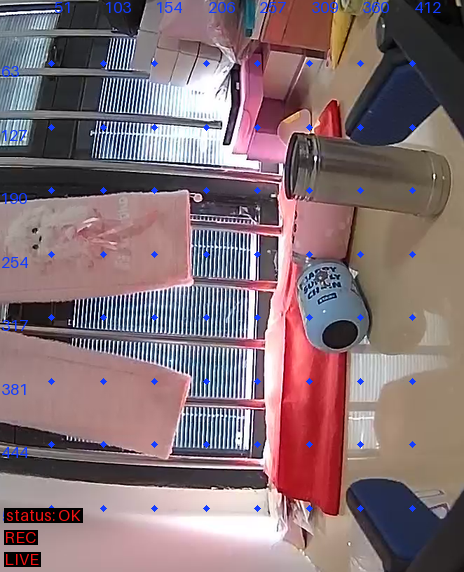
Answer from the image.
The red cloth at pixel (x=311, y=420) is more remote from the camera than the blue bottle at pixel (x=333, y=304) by 0.184 m.
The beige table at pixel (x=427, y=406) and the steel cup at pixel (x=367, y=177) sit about 0.226 m from each other.
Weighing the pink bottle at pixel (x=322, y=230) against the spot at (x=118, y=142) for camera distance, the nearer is the pink bottle at pixel (x=322, y=230).
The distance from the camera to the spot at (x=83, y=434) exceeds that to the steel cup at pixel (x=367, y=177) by 0.561 m.
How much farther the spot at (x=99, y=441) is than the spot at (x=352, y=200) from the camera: 0.566 m.
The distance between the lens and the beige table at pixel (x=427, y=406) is 0.482 m.
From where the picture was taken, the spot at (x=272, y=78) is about 1.029 m away.
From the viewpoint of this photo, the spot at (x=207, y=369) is 1.174 m away.
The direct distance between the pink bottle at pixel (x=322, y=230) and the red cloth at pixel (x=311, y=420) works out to 0.307 m.
